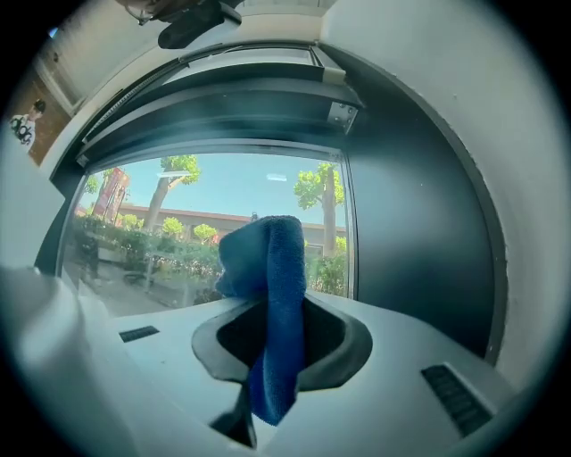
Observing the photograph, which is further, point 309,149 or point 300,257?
point 309,149

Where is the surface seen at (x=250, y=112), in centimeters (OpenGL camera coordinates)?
(-5.5, 17.4, -16.8)

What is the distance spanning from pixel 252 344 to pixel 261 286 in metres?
0.042

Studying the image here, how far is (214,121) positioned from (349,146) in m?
0.225

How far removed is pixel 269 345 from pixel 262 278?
5.4cm

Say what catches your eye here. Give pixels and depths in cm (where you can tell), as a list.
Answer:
- blue cloth (273,303): 8.7 cm
- dark frame post (419,232)
- window glass (195,224)

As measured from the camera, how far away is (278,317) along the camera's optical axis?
86mm

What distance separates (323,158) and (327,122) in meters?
0.057

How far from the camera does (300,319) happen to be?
0.086 meters

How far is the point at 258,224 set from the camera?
10.7 cm

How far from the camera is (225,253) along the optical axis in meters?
0.105

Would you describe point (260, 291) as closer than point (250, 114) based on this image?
Yes

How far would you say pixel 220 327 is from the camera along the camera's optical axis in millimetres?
52

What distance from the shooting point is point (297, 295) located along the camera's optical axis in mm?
87

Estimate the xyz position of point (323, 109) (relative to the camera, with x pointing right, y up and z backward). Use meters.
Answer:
(0.053, 0.165, -0.153)

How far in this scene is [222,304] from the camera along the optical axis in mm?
71

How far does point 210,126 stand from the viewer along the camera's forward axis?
0.178 m

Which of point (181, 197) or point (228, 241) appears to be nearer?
point (228, 241)
